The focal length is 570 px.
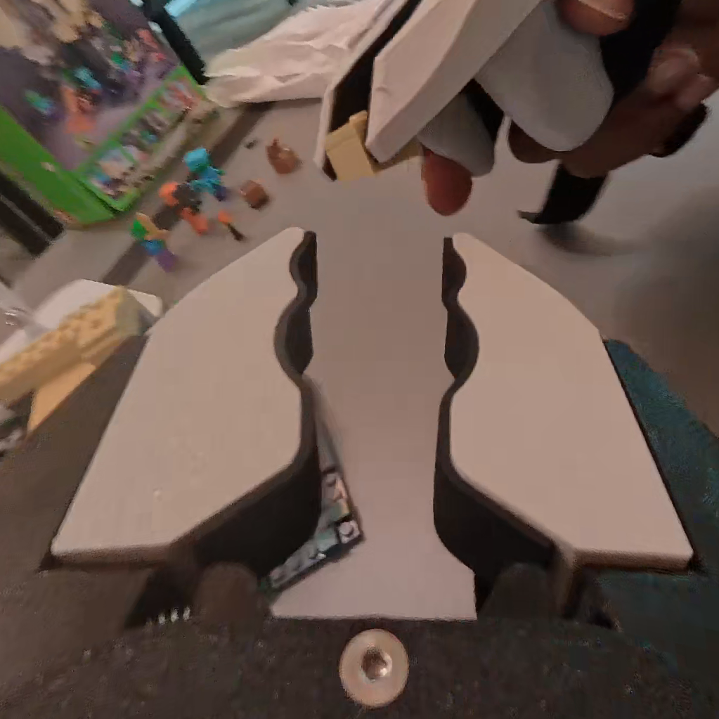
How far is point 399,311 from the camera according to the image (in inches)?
11.70

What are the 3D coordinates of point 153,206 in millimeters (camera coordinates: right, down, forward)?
(-195, -152, 535)

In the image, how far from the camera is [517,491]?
71mm

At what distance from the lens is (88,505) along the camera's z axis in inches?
2.79

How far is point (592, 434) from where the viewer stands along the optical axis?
78mm

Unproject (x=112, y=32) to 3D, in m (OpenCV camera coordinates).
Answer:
(-0.242, -0.328, 0.529)

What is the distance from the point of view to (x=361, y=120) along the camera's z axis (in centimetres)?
12.4

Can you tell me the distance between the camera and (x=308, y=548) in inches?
9.30

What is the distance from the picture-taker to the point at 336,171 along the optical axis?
5.31 inches

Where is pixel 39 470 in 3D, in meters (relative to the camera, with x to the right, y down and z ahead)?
(-0.039, 0.013, 0.074)

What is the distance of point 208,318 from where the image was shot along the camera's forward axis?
9.8 centimetres

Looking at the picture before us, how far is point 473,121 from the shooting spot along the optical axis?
0.559ft
